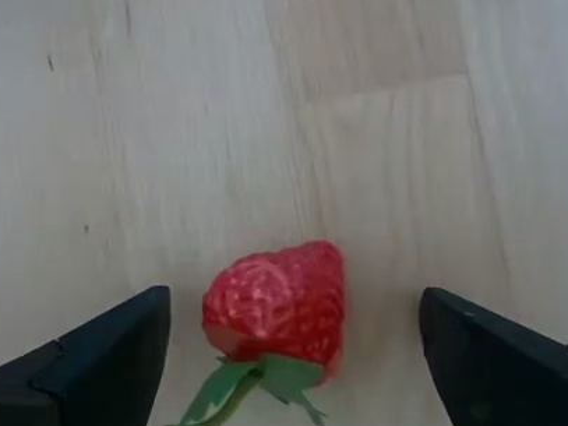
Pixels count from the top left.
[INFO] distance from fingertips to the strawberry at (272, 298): 20 millimeters.
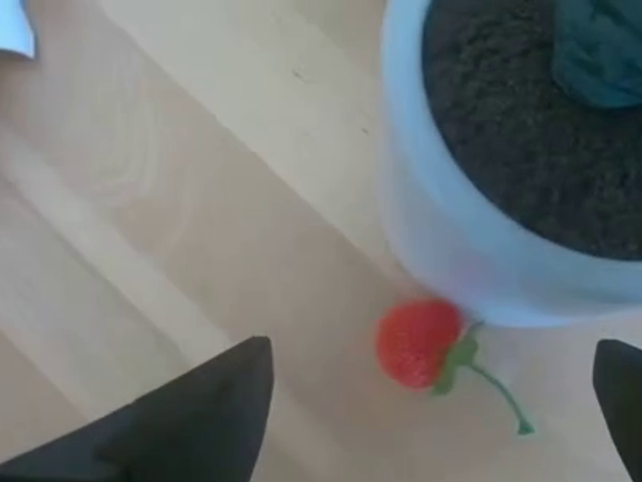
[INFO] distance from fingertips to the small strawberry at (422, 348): 53 millimeters.
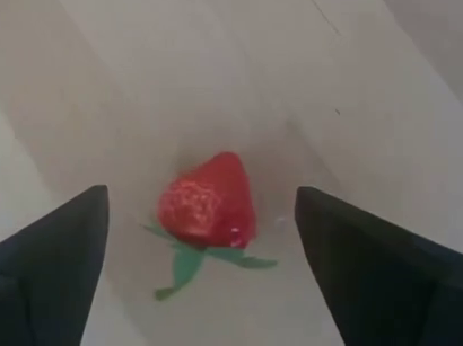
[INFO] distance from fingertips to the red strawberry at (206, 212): 3 millimeters.
